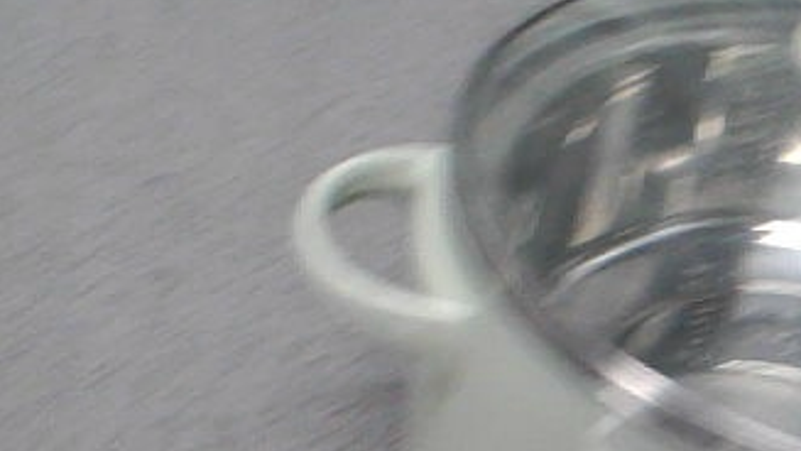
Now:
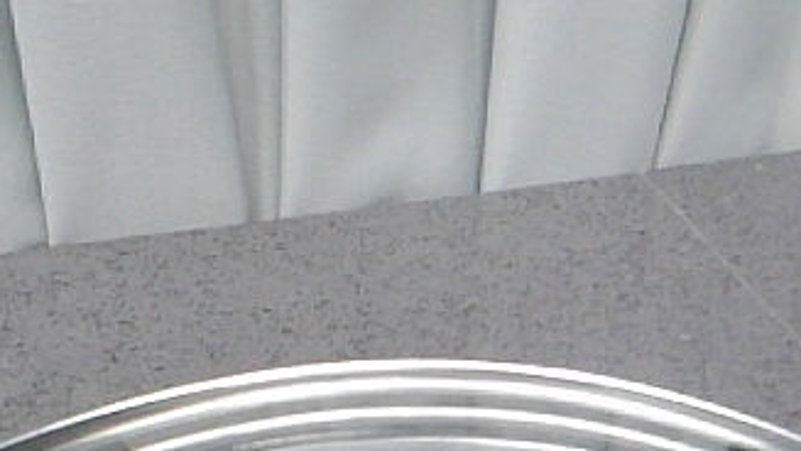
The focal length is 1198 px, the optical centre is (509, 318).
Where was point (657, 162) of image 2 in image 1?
out of view
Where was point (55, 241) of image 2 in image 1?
out of view
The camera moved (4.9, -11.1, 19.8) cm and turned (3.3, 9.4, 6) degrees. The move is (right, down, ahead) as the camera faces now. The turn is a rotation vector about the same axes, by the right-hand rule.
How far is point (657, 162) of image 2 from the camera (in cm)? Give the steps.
Match in image 1: out of view, so can't triangulate
Depth by eye ≈ 59.3 cm
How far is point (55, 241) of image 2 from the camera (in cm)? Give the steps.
Match in image 1: out of view, so can't triangulate
Depth by eye ≈ 48.7 cm
